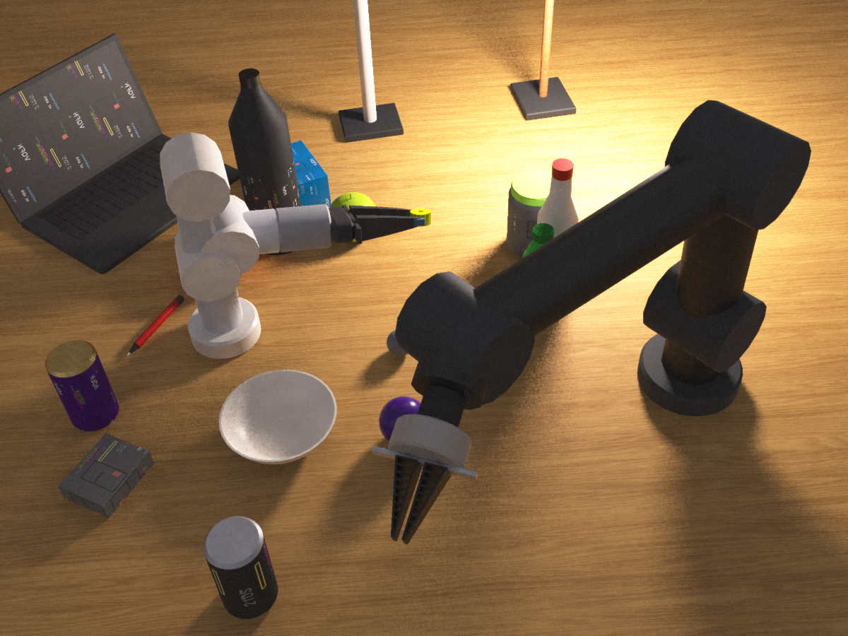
Query: What's the camera's distance to the surface at (33, 591)?
a: 438 centimeters
b: 112 centimeters
c: 221 centimeters
d: 56 centimeters
Result: b: 112 centimeters
Query: From the bottle at (262, 148), how far is the surface at (328, 405)?
a: 40 centimeters
b: 66 centimeters
c: 109 centimeters
Result: a: 40 centimeters
Query: How far is the can at (82, 385) away from the gear at (422, 214)?
a: 82 centimeters
b: 52 centimeters
c: 33 centimeters
Result: b: 52 centimeters
Query: how far is it the surface at (100, 502) to the bowl at (278, 416)
a: 54 centimeters
b: 26 centimeters
Result: b: 26 centimeters
Query: Give me the depth of the bowl at (278, 416).
a: 129 centimeters
b: 69 centimeters
Result: a: 129 centimeters
Query: If I'm looking through this camera, how far away is the surface at (216, 531)?
a: 56 centimeters
b: 103 centimeters
Result: b: 103 centimeters
Query: Roughly how far is the surface at (80, 236) from the surface at (427, 601) in the actual scene?
a: 88 centimeters
b: 24 centimeters
c: 46 centimeters
Result: a: 88 centimeters
Query: Looking at this photo, what's the depth of the gear at (422, 214)?
a: 135 centimeters
b: 36 centimeters
c: 259 centimeters
d: 70 centimeters
Result: a: 135 centimeters
